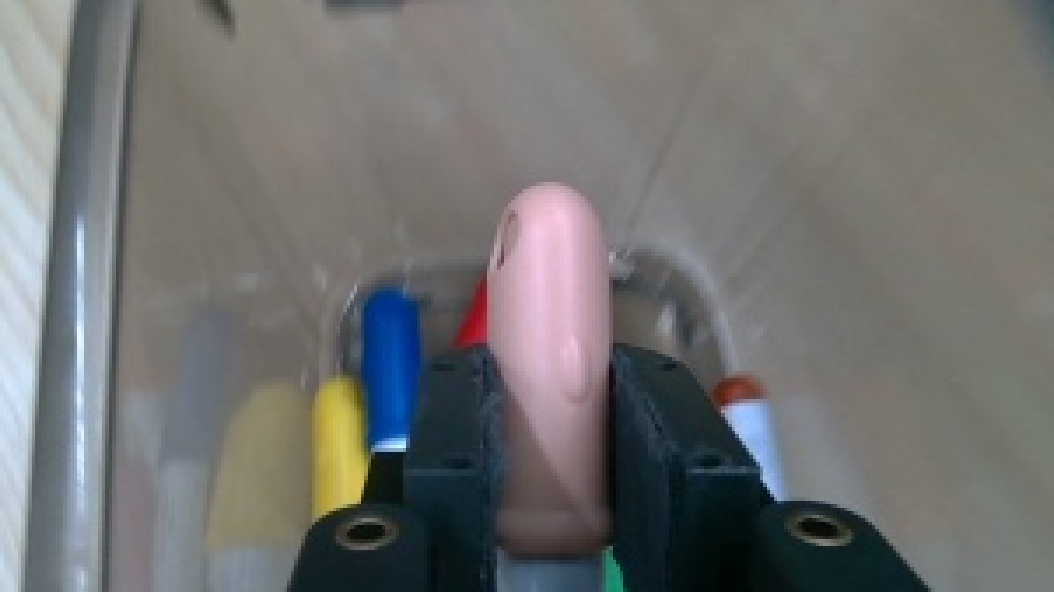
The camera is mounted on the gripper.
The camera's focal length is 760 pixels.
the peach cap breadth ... 0.6 inches.
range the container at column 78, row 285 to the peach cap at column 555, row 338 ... 2.6 inches.
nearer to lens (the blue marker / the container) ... The container.
